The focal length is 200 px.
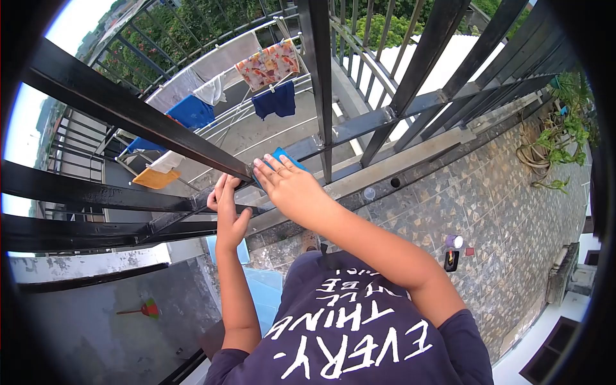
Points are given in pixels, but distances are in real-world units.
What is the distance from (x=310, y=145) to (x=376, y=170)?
65.3cm

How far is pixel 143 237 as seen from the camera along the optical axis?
1.366ft

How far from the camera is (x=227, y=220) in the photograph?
34.9 centimetres

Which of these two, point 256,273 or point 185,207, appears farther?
point 256,273

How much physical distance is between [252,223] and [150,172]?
1168 millimetres

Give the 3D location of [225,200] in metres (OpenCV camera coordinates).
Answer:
(-0.149, 0.015, 0.351)

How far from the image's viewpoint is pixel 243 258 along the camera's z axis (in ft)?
4.773

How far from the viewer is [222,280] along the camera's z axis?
1.175 ft

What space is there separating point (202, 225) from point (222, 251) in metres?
0.329

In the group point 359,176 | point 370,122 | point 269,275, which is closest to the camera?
point 370,122

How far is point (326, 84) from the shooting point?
249.3 centimetres

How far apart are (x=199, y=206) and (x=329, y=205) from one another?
0.955 ft

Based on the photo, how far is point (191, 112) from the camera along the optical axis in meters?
1.282

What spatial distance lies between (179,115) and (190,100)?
177 millimetres

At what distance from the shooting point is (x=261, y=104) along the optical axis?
1209 millimetres

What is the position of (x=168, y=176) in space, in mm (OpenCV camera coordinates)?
(-1311, -154, 1551)

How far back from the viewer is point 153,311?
1674 mm

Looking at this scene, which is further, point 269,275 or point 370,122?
point 269,275

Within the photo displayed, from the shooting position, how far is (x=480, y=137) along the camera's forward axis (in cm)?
141.3

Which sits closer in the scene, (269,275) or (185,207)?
(185,207)

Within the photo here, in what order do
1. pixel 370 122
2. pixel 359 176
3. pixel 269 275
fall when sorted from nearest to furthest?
1. pixel 370 122
2. pixel 359 176
3. pixel 269 275

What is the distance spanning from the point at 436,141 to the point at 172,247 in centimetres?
189.9

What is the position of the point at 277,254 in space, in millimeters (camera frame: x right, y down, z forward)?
(-218, 492, 1485)
